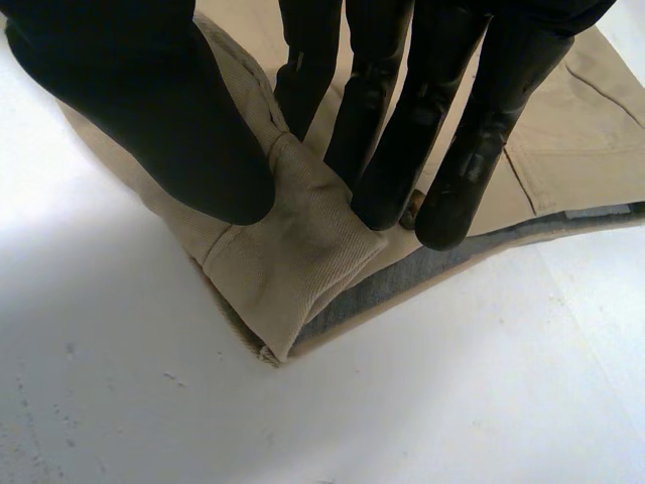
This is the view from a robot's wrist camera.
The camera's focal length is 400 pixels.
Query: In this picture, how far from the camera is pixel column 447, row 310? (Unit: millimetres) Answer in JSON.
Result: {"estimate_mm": 183}
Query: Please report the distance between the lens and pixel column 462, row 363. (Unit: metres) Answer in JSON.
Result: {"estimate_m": 0.176}
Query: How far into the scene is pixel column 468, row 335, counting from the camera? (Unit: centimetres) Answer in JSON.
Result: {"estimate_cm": 18.2}
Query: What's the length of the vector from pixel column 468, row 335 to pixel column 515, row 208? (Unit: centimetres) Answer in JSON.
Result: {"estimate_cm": 8.6}
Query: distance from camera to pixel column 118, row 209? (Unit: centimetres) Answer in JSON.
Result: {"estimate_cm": 14.1}
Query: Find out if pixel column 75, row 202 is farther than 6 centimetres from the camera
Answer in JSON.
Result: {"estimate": true}
